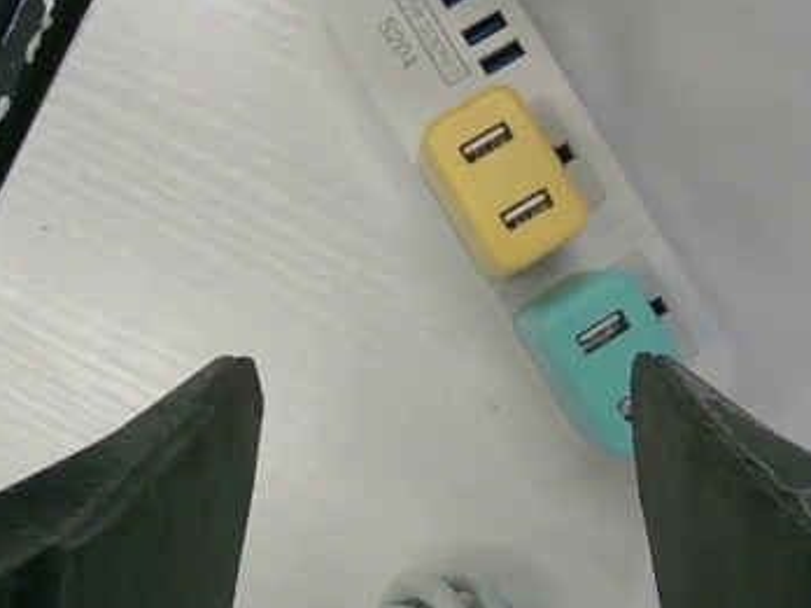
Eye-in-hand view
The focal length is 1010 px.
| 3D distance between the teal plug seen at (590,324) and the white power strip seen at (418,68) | 9.1 cm. |
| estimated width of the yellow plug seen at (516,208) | 2.8 cm. |
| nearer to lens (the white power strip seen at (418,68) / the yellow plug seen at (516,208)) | The yellow plug. |
